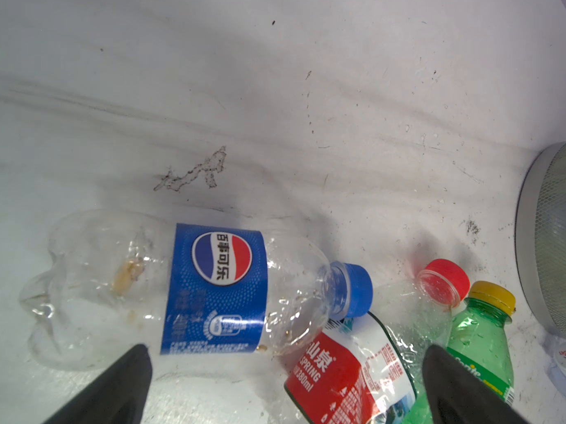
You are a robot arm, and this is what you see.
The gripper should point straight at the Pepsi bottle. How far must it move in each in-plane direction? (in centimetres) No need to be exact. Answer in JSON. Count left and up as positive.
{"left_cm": 4, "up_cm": 1}
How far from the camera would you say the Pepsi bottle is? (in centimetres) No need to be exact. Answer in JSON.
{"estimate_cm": 11}
